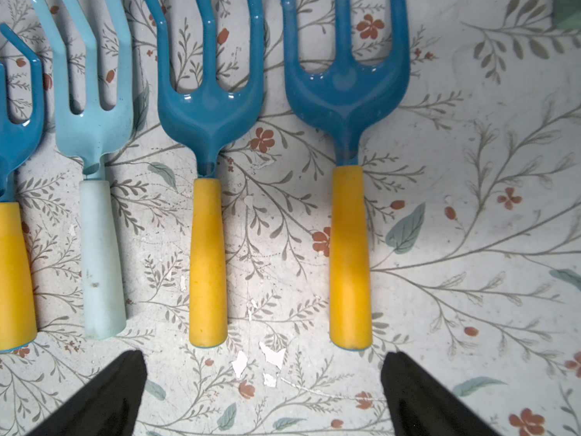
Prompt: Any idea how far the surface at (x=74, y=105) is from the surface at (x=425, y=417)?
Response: 0.262 m

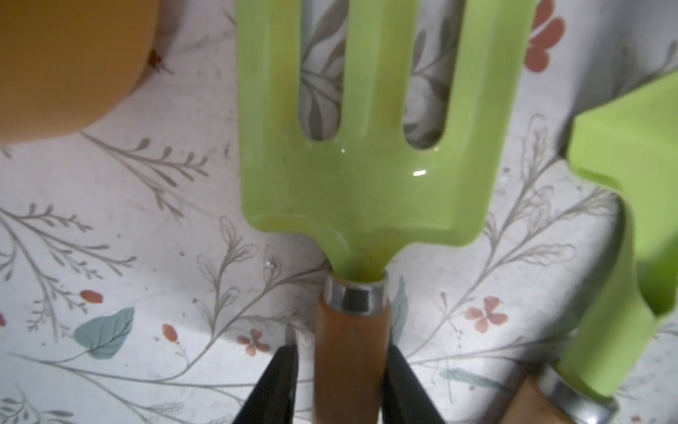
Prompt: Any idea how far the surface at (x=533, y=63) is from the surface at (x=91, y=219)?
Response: 0.140 m

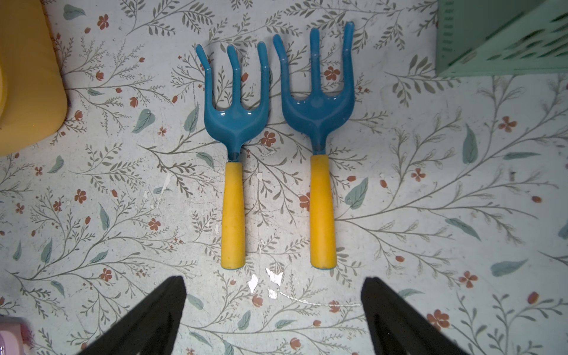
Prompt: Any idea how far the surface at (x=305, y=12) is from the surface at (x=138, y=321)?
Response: 0.269 m

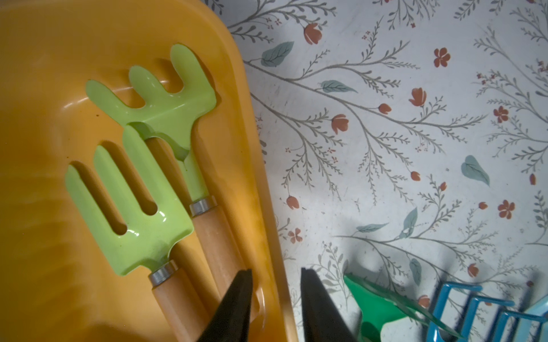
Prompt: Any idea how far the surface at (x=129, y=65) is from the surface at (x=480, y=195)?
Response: 0.301 m

